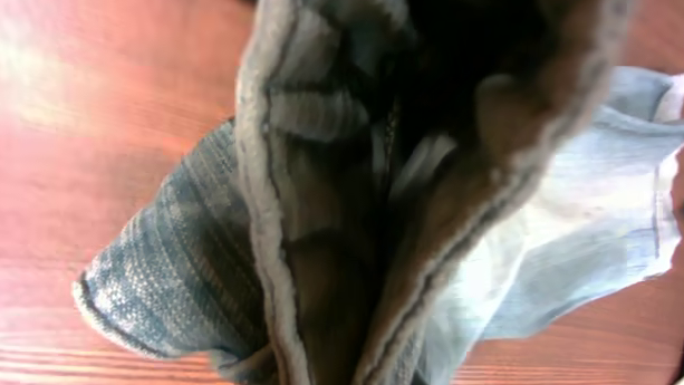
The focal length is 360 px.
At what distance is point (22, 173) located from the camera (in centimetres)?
18.4

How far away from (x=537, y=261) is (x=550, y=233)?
0.029m

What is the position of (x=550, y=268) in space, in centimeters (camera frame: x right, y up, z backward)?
(19.9, -7.3, -34.4)

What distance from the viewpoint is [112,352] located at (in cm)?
21.5

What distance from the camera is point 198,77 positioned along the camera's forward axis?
0.674 ft

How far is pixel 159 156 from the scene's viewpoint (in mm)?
205

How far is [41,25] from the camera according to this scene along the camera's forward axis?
176 millimetres

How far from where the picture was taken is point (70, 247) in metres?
0.197

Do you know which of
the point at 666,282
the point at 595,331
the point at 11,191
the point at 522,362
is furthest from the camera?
the point at 666,282

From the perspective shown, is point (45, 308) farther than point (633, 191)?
No

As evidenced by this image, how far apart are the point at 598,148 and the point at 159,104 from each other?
365 mm

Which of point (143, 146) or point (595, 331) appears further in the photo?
point (595, 331)

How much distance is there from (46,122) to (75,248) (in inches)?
2.70

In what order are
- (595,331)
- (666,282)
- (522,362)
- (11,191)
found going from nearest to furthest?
(11,191), (522,362), (595,331), (666,282)

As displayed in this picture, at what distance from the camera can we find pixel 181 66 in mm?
201

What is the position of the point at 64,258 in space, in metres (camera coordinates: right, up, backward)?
(-0.153, -0.036, -0.197)

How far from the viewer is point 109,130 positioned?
194mm

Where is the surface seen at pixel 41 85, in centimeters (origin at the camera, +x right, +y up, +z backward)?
(-15.0, 5.4, -18.0)

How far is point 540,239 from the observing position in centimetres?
33.2

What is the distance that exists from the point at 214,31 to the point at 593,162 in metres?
0.340

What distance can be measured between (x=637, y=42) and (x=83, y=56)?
436mm

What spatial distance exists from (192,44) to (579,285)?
15.89 inches

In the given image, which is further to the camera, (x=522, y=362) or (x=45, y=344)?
(x=522, y=362)
